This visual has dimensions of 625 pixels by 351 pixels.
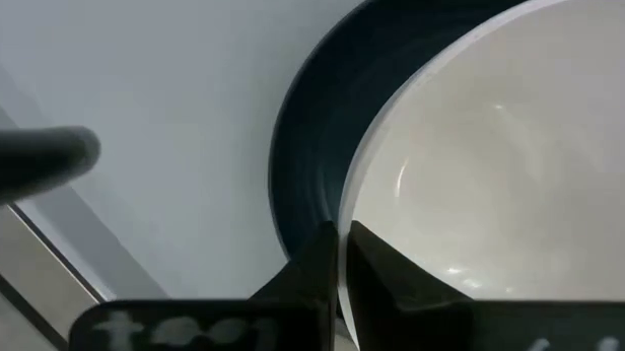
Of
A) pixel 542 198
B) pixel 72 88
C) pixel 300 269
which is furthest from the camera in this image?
pixel 72 88

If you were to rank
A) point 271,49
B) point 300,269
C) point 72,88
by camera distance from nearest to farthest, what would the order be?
point 300,269
point 271,49
point 72,88

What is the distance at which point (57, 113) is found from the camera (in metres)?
0.208

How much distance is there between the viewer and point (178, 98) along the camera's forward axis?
19.6 cm

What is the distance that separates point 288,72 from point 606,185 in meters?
0.152

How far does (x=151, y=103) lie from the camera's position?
0.199 metres

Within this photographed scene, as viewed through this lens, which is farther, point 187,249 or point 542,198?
point 187,249

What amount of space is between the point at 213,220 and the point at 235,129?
61 millimetres

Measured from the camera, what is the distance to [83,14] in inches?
7.55

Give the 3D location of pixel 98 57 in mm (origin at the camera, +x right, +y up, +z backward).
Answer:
(-128, 71, -196)

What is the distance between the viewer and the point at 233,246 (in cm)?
21.4

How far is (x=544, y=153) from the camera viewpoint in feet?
0.415

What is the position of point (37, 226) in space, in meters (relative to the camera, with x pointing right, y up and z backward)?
(-0.178, -0.033, -0.210)

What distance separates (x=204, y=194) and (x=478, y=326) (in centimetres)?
19.2

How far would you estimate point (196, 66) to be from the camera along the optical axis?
19.0 cm

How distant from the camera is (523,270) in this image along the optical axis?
13.4 cm

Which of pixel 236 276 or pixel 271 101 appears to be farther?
pixel 236 276

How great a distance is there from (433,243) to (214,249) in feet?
0.466

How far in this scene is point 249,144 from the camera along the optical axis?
0.197m

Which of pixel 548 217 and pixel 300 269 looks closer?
pixel 300 269

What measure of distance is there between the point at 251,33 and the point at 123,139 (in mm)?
104

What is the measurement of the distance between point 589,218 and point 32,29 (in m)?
0.305

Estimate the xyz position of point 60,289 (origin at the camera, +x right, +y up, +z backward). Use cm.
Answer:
(-18.4, -8.3, -23.7)
